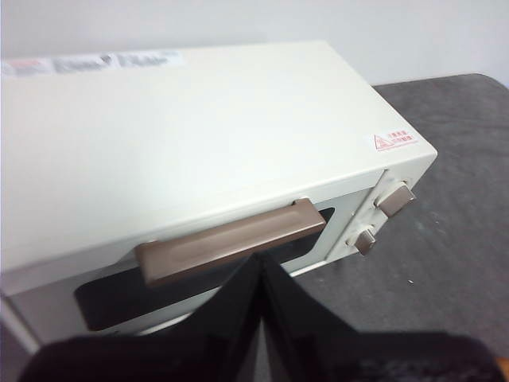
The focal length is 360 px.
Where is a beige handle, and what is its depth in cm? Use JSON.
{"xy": [165, 262], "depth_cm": 23.2}
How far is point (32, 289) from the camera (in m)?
0.222
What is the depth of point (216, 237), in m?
0.251
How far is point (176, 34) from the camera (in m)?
0.531
